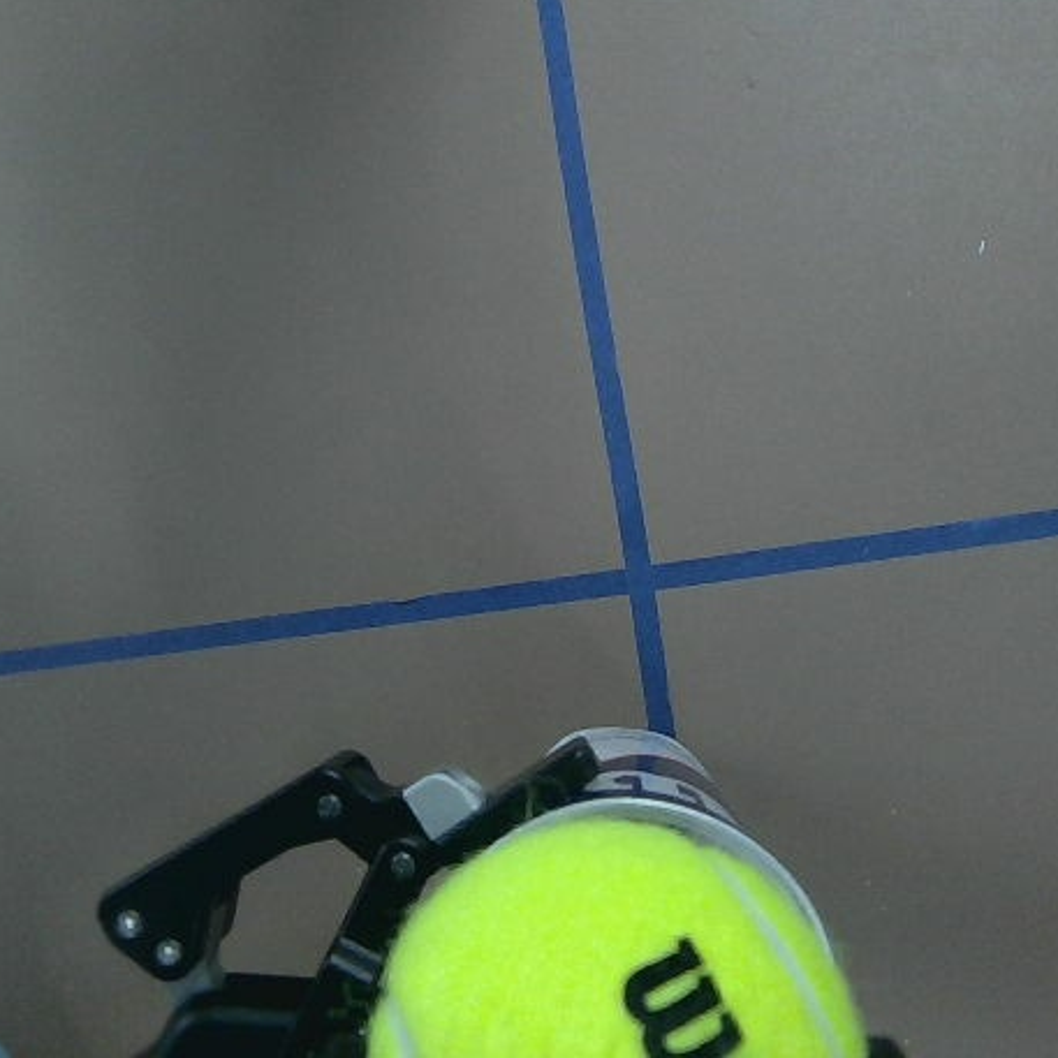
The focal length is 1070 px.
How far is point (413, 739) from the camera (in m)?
0.429
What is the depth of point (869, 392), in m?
0.405
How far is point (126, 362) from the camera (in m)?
0.462
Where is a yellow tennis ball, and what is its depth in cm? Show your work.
Location: (593, 936)
Endpoints: (399, 937), (820, 937)
Apparent size = 820 - 399 = 421 px
Physical size: about 5.4 cm
Distance from the camera = focal length * physical size / apparent size = 1070 * 5.4 / 421 = 13.7 cm
